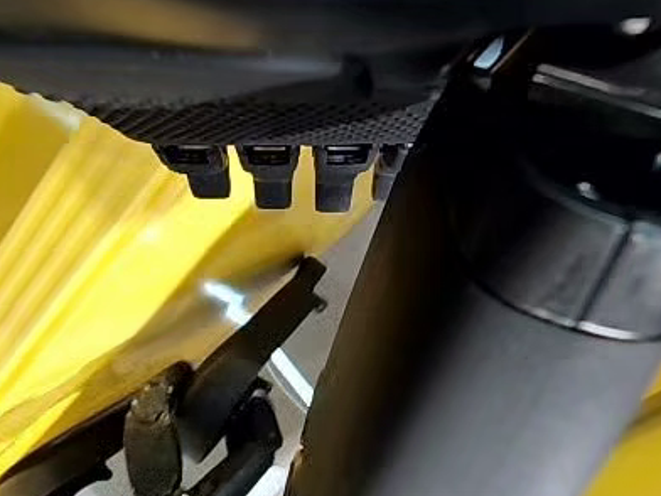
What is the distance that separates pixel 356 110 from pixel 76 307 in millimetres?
246

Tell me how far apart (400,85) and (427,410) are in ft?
0.13

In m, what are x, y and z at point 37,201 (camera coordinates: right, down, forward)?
(-0.142, -0.023, 0.242)

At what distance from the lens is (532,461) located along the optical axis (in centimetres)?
6.1

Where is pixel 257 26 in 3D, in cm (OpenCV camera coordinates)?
(-0.7, -2.1, 4.8)

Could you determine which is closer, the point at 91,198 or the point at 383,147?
the point at 383,147

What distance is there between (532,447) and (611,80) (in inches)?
1.61

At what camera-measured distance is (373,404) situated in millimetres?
68

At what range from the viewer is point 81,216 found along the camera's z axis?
23.3cm

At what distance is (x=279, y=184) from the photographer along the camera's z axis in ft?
0.47

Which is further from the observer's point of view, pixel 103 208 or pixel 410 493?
pixel 103 208

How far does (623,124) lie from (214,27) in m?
0.04

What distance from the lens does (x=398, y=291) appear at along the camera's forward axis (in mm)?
63

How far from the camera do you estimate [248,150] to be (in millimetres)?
117

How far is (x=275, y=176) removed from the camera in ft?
0.44

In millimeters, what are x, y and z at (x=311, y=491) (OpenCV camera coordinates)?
(-3, 40, 84)

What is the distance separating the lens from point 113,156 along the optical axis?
8.61 inches

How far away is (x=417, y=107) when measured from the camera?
7.1cm

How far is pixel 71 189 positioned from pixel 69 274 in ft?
0.14

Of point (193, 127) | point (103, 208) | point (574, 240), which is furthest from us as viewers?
point (103, 208)

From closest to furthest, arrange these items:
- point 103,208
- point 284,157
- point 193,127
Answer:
point 193,127
point 284,157
point 103,208

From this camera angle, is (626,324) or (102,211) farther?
(102,211)

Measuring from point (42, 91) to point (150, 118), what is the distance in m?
0.02
